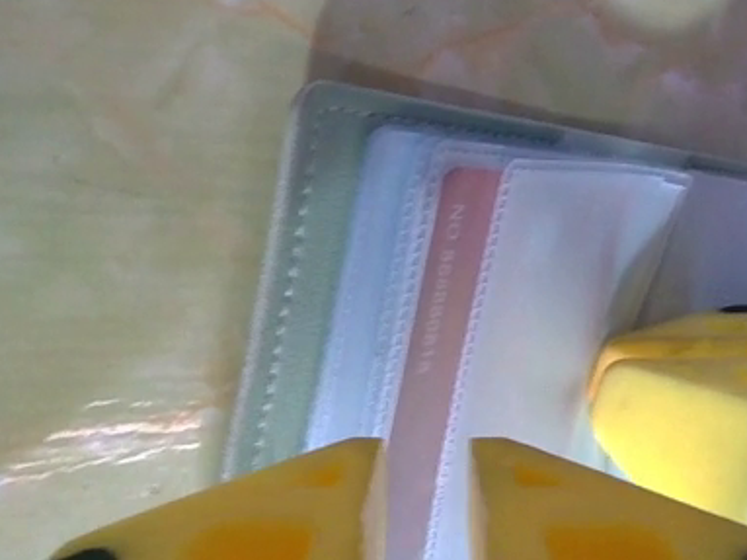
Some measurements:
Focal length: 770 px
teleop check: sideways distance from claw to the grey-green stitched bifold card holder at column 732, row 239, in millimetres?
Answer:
73 millimetres right, approximately.
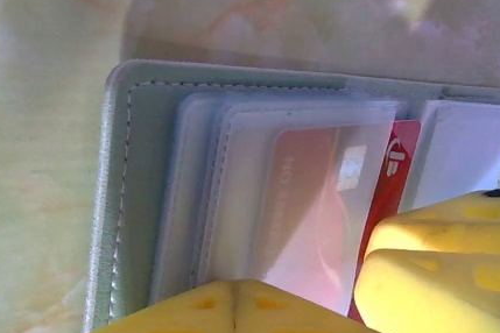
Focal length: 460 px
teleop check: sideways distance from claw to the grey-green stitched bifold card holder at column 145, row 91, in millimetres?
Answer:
15 millimetres left, approximately.
